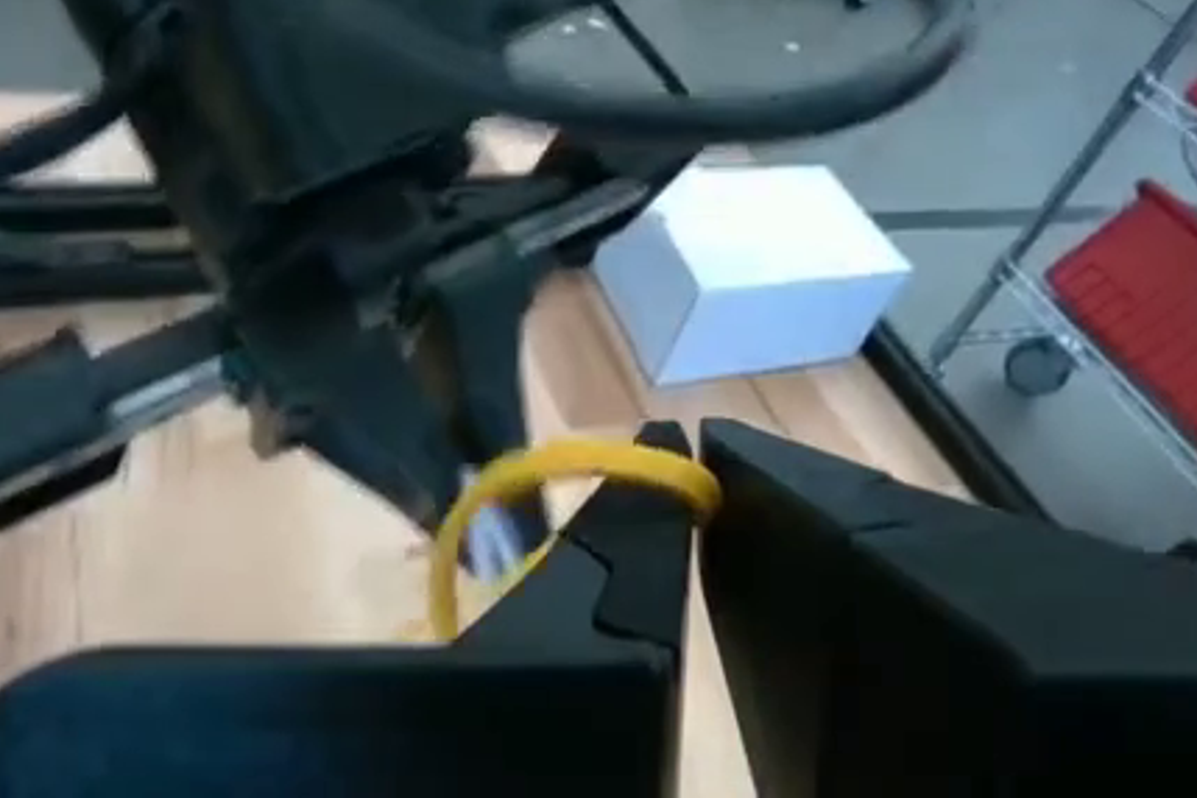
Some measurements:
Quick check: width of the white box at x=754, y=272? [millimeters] 127 millimeters
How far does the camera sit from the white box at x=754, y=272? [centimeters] 49.8 centimeters
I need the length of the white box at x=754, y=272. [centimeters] 18.0 centimeters
